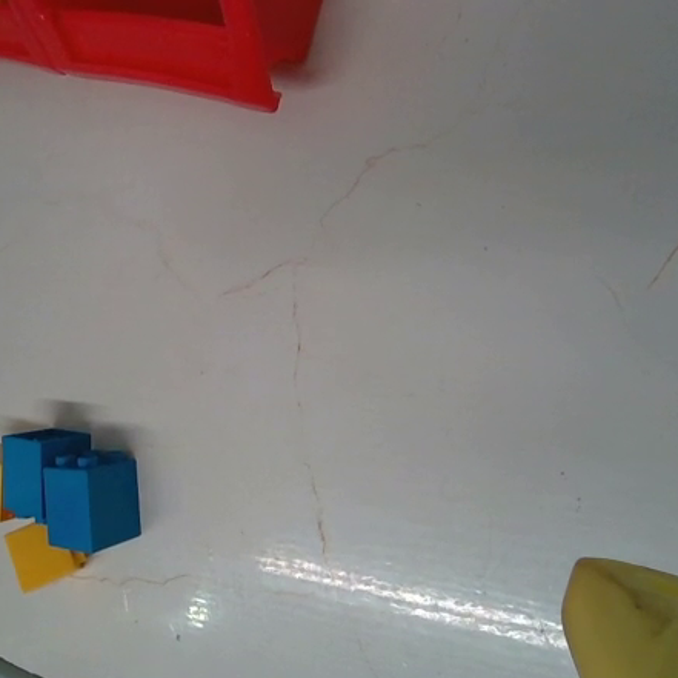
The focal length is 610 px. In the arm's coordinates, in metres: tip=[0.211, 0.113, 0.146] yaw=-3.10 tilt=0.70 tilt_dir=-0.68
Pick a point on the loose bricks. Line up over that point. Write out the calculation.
Loose bricks: at (71, 492)
Going straight down, the gripper lands at: (478, 458)
Offset right in the picture ≈ -0.174 m
Offset up in the picture ≈ -0.029 m
Picture right, in the arm's axes = (cos(yaw), sin(yaw)) = (cos(-3.10), sin(-3.10)) = (-0.999, -0.042)
Picture up, in the arm's axes = (-sin(yaw), cos(yaw)) = (0.042, -0.999)
Move = offset right · picture right + offset up · picture up = -0.174 · (-0.999, -0.042) + (-0.029) · (0.042, -0.999) = (0.173, 0.036) m
New position = tip + move = (0.211, 0.113) + (0.173, 0.036) = (0.384, 0.149) m
Distance to move = √(0.173² + 0.036²) = 0.177 m
Lined up to begin with (within 0.02 m)? 0.177 ≥ 0.02, so no
